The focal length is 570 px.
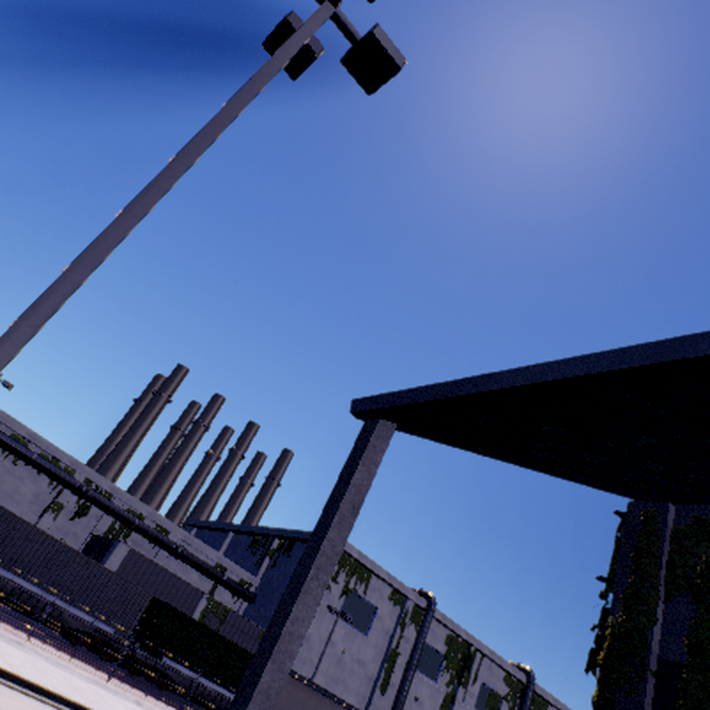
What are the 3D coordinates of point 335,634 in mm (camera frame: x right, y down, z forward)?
(-1829, 23850, 48929)

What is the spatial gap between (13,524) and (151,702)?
11.3 meters

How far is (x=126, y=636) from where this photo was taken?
102 feet

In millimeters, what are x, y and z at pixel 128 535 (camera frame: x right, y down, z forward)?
(-19784, 15592, 48649)

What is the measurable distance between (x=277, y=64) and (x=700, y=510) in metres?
9.28

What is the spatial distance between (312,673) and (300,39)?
50.0 m

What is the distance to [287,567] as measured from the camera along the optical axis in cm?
5365

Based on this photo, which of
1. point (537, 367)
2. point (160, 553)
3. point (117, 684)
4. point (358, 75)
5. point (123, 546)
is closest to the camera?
point (537, 367)

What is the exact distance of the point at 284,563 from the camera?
54.4 m

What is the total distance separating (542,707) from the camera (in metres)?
64.1

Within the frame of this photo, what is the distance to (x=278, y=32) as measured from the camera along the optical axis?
7987mm

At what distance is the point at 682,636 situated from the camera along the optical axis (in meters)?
8.51

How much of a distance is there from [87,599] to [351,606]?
26281 mm

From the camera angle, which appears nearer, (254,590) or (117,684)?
(117,684)

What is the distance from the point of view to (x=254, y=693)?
4804 mm

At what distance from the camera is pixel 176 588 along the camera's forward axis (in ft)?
140

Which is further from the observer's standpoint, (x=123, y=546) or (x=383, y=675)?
(x=383, y=675)

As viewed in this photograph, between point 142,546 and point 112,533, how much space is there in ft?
9.65

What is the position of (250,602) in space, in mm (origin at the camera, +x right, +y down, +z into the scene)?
(-10025, 23310, 53577)

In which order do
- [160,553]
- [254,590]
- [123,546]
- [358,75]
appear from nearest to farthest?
[358,75] → [123,546] → [160,553] → [254,590]

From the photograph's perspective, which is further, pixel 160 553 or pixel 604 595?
pixel 160 553

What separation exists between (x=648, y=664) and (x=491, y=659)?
192ft

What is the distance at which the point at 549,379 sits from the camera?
4.60 metres
